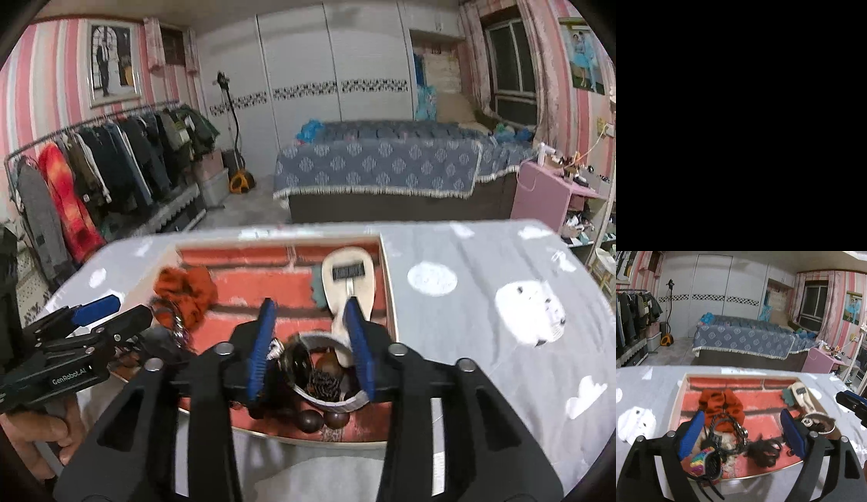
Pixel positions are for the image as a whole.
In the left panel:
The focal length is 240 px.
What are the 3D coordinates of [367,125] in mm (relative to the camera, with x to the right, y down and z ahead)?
(761, -1504, 2666)

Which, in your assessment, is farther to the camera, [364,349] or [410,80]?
[410,80]

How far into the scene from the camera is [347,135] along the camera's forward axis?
90.81 inches

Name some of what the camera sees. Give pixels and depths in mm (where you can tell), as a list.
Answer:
- grey cloth [482, 348]: 159 mm
- cream clip [348, 276]: 230 mm
- silver bangle [348, 406]

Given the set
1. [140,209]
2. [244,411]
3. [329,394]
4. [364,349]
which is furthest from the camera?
[140,209]

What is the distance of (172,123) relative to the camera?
1.675 metres

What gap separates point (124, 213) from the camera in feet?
4.559

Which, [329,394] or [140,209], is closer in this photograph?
[329,394]

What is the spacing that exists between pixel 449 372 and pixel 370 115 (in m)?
3.368

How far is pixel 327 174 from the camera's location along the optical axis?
1315 mm

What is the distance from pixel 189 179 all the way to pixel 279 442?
2.701 metres

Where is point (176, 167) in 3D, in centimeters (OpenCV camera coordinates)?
(-119.3, -70.8, 184.9)

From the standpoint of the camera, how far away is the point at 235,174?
3.014 metres

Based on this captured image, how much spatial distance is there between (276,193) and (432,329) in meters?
1.291

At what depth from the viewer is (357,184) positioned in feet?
4.342

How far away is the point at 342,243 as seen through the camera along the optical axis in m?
0.306

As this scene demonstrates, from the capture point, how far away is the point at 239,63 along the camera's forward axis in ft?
8.236

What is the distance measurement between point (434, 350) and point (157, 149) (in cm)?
207.5
